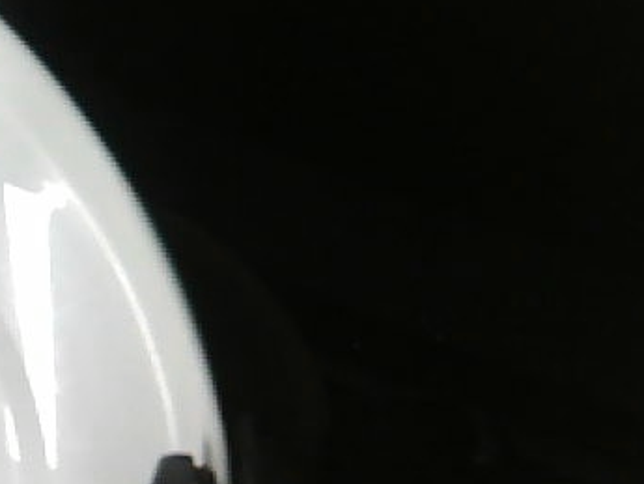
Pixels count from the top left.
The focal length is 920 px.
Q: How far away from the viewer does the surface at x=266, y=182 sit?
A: The depth is 19.4 centimetres.
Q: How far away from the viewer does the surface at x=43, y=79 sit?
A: The depth is 20.4 centimetres.
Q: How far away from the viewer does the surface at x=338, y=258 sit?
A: The depth is 19.1 centimetres.
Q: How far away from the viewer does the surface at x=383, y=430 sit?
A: The depth is 18.5 centimetres.
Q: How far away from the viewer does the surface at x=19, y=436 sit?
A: The depth is 12.8 centimetres.
